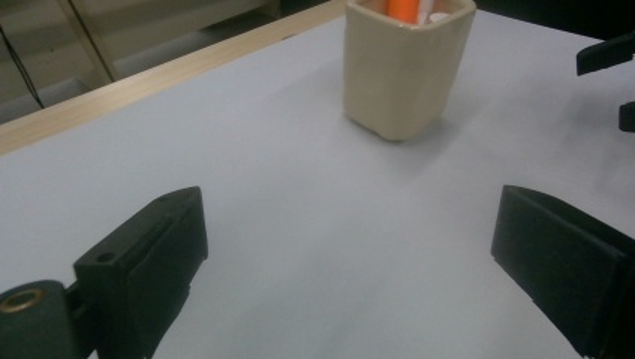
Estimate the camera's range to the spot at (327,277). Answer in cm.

21.3 centimeters

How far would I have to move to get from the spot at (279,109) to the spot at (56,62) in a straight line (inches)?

50.5 inches

